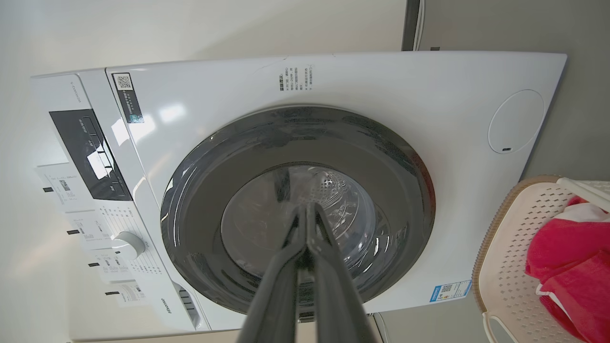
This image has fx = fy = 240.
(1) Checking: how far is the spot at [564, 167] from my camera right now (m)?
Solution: 0.361 m
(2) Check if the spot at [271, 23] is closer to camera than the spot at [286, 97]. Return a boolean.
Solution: false
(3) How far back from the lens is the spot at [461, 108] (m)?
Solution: 0.347 m
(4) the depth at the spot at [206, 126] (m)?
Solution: 0.308 m
